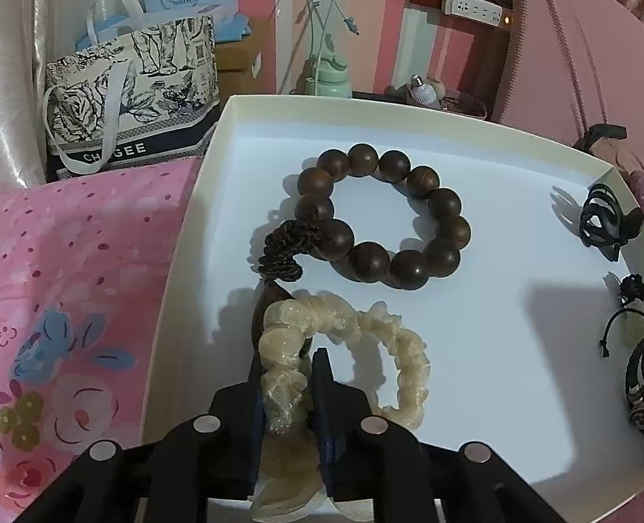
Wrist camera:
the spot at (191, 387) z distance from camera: 123 mm
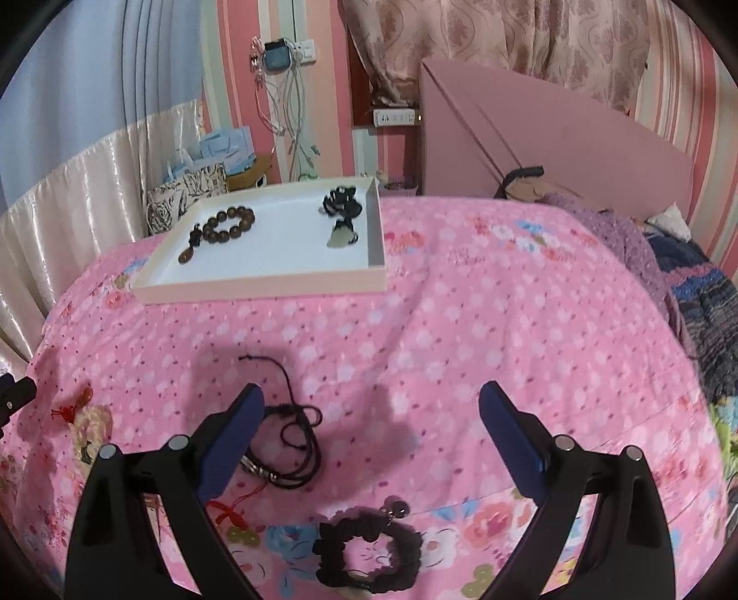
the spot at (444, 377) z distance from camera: 221 mm
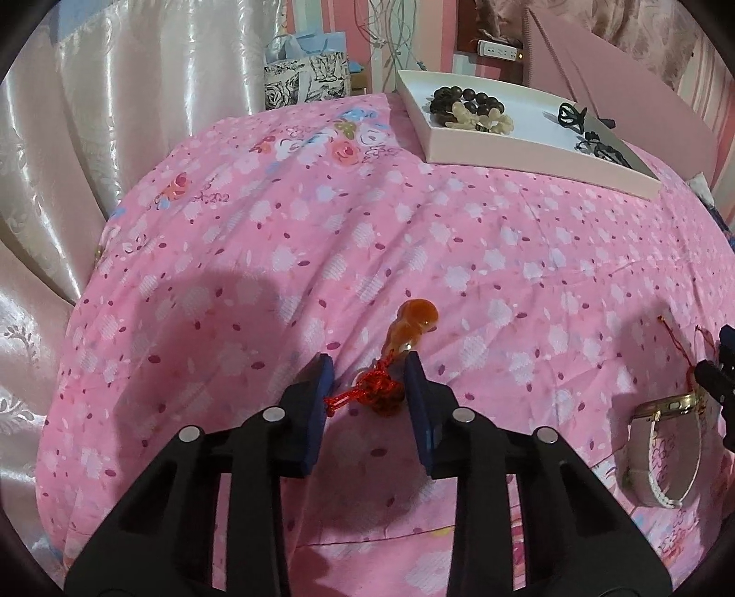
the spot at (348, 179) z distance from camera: 201 mm
